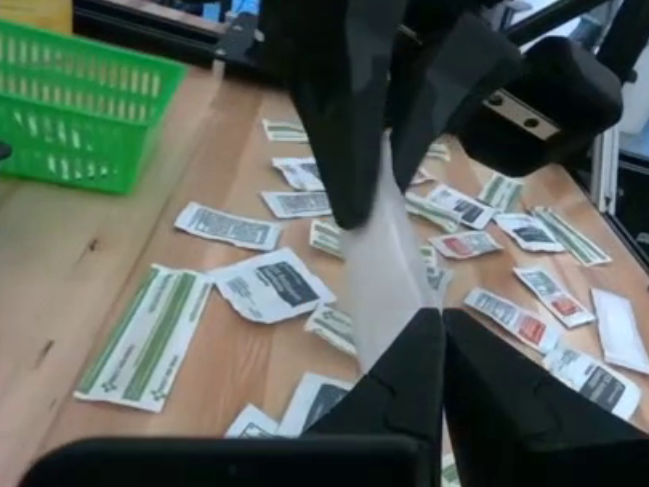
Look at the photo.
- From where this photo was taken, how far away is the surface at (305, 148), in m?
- ~0.473 m
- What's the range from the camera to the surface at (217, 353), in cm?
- ~25.8 cm
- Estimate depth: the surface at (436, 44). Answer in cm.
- ~16.9 cm
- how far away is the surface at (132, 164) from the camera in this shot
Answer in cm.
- ~33.2 cm
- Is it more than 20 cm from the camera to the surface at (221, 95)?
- yes
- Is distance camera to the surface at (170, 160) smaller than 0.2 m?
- no
